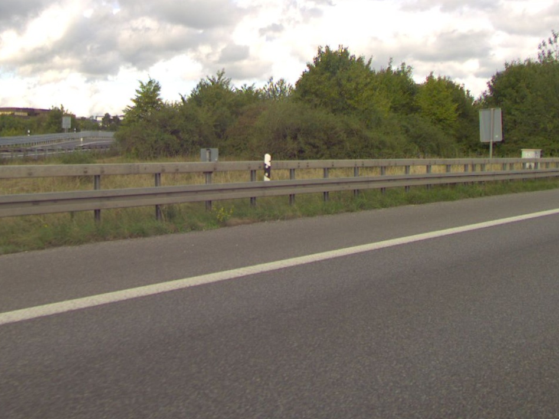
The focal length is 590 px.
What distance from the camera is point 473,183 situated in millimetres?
19960

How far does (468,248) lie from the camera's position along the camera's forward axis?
9.40 meters

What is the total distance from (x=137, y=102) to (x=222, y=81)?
51.5ft

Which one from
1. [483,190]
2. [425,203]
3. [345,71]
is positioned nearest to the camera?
[425,203]

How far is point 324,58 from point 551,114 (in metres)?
16.6

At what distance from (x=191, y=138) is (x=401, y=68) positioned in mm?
26306

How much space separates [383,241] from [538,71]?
128 feet

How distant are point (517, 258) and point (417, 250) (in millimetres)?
1242

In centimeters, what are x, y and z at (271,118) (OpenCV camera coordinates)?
(-47, -469, 3164)

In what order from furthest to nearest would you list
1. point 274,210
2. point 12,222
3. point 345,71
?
point 345,71 → point 274,210 → point 12,222

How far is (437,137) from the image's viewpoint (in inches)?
1662

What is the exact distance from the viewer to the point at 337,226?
1124 centimetres

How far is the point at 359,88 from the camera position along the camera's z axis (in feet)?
112

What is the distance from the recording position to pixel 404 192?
54.1 ft

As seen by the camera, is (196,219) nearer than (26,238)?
No

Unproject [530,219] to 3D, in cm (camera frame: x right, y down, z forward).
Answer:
(500, 14, 1327)

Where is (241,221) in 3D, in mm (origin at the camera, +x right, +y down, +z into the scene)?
(-749, 225, 11393)

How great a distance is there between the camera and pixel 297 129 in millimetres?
30734

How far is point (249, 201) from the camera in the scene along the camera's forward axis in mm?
12801

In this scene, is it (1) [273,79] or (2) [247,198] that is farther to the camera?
(1) [273,79]

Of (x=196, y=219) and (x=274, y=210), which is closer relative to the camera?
(x=196, y=219)

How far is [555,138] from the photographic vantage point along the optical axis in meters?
43.4

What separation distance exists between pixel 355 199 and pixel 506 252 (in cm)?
598
